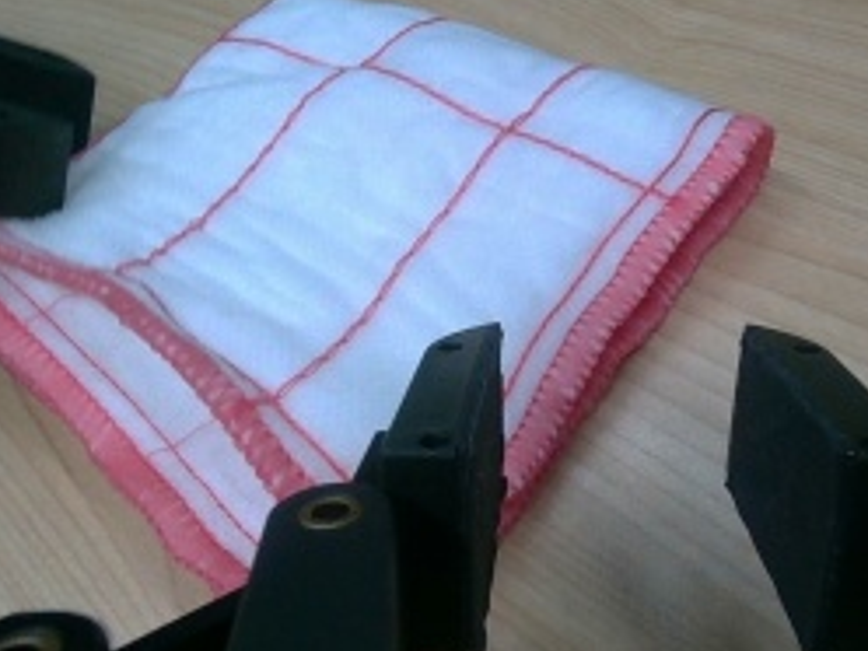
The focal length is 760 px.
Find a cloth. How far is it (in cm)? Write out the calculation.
Location: (383, 201)
Edge pixels: (86, 446), (675, 95)
Size in the image = √((675 − 86)² + (446 − 95)²) = 686 px
Real size ≈ 13.9 cm
Depth = focal length × real size ÷ size in the image = 760 × 13.9 ÷ 686 = 15.4 cm
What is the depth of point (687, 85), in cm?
20.4
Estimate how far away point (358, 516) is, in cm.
7.1
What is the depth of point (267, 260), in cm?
15.7
